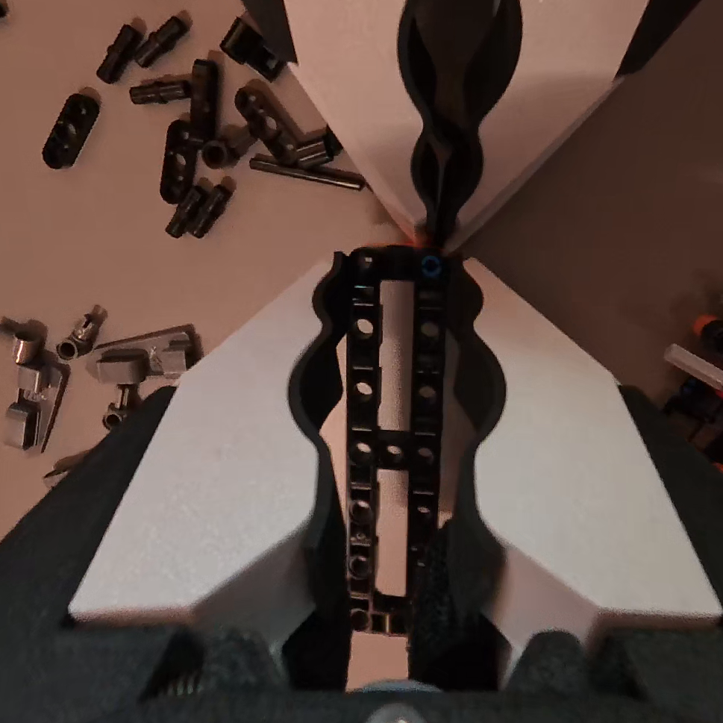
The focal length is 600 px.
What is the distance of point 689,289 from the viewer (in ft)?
0.512

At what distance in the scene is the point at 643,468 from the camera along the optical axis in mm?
77

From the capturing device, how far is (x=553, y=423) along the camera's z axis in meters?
0.085

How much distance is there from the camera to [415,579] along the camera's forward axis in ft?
0.515

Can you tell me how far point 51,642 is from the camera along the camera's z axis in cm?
6.4

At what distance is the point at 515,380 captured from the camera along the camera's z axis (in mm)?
93

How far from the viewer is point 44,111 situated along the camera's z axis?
177 millimetres

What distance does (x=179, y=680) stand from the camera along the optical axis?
66 millimetres

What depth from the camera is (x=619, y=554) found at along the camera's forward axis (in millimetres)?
68
